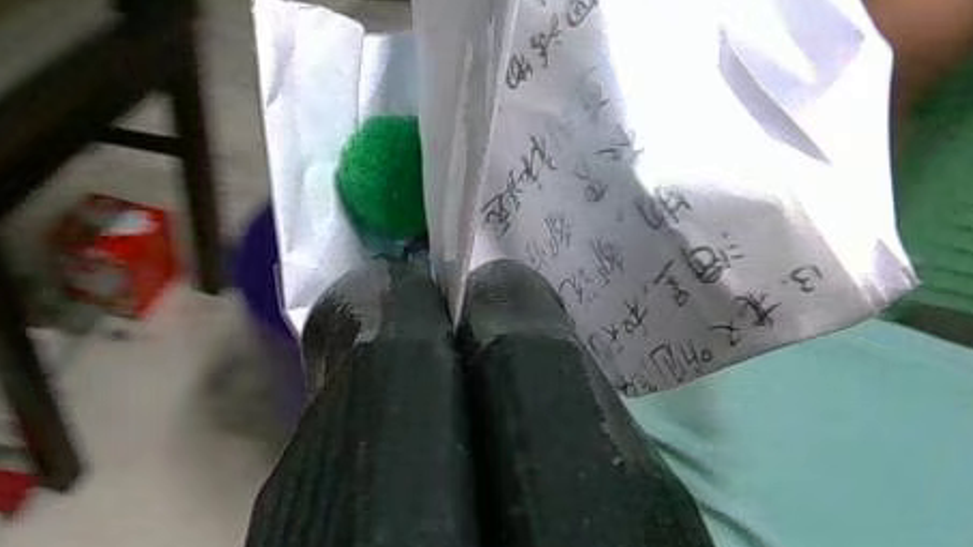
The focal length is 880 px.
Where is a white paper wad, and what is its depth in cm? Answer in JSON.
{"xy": [649, 97], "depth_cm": 10.8}
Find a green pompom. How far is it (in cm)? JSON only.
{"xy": [381, 157], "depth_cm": 12.1}
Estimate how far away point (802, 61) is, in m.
0.12
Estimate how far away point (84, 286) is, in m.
1.21
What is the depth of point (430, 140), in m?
0.11
